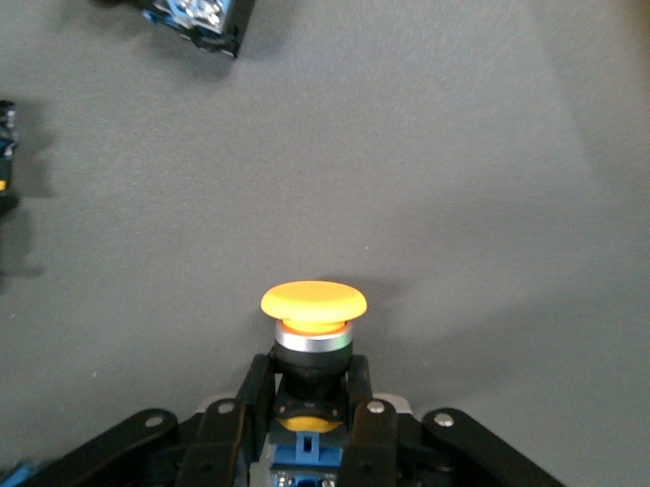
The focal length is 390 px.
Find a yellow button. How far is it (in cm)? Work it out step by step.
Position in the image: (310, 306)
Edges: (261, 307), (366, 307)
Apparent size = 366 - 261 = 105 px
Actual size ≈ 3.9 cm
Distance from the camera = focal length * actual size / apparent size = 390 * 3.9 / 105 = 14.5 cm
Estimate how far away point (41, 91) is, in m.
0.17
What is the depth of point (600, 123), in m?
0.17
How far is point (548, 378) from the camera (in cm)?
19.2
